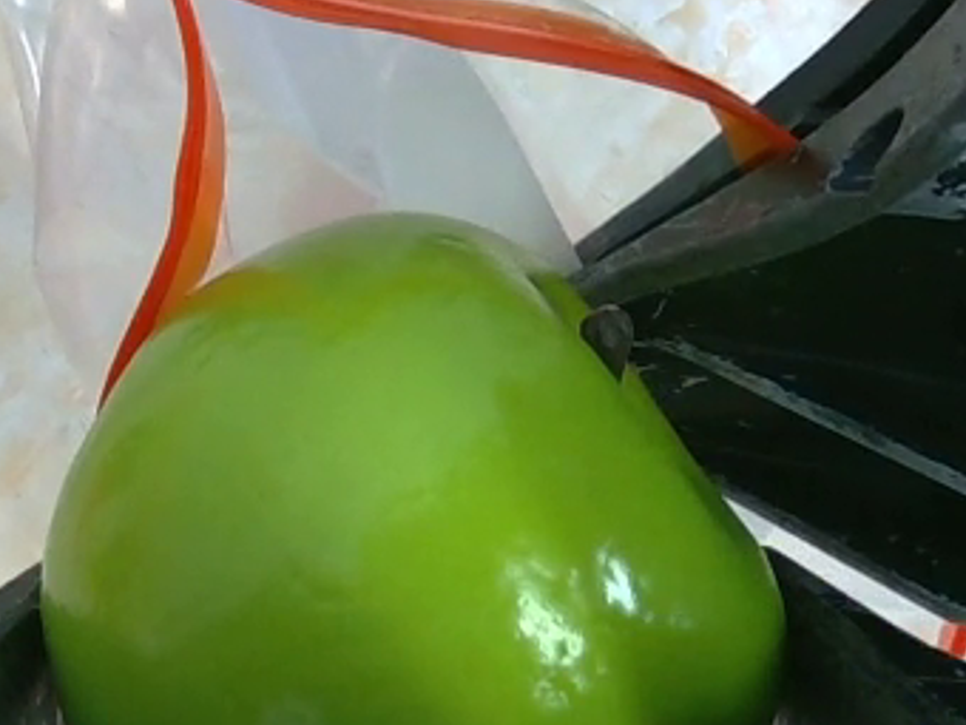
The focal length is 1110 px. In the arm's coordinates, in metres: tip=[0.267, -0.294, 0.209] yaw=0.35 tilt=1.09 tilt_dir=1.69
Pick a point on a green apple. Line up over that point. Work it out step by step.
Green apple: at (413, 624)
Going straight down, the gripper lands at: (424, 576)
Error right in the image ≈ -0.021 m
Error up in the image ≈ -0.006 m
Image right, in the arm's axes = (cos(yaw), sin(yaw)) = (cos(0.35), sin(0.35)) = (0.939, 0.343)
Image up, in the arm's axes = (-sin(yaw), cos(yaw)) = (-0.343, 0.939)
Move = error right × image right + error up × image up = -0.021 × (0.939, 0.343) + (-0.006) × (-0.343, 0.939) = (-0.018, -0.013) m
Goal = tip + move = (0.267, -0.294) + (-0.018, -0.013) = (0.249, -0.307) m
Length of the move = √((-0.018)² + (-0.013)²) = 0.022 m
Lined up before the move (within 0.02 m)? 0.022 ≥ 0.02, so no
